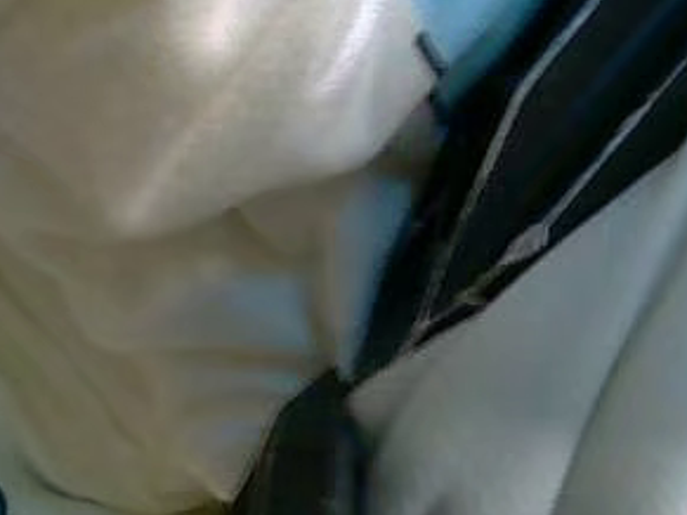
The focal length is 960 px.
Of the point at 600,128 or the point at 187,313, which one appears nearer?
the point at 600,128

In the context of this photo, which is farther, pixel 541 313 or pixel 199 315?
pixel 199 315

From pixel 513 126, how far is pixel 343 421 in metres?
0.030

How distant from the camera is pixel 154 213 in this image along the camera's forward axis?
0.087 meters

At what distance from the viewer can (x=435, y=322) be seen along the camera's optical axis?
86 millimetres

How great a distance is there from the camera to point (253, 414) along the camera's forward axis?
0.106 m

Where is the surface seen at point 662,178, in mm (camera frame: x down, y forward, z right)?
(-7, 82, 27)

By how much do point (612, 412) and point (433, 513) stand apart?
1.7 centimetres

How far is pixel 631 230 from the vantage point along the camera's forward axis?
0.081m

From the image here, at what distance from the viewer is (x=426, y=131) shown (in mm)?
89

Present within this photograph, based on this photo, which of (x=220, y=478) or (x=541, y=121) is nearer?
(x=541, y=121)

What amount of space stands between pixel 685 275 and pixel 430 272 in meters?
0.022

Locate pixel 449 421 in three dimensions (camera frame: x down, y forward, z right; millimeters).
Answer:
(14, 82, 9)

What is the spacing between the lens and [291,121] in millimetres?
80

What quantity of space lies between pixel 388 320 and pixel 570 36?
3.0 cm

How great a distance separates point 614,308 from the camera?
0.260 ft

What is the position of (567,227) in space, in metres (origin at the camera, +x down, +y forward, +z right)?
(-0.003, 0.082, 0.019)

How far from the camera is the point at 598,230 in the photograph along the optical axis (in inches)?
3.22

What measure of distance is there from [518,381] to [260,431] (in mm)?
37

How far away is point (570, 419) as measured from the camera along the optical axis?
3.08 inches
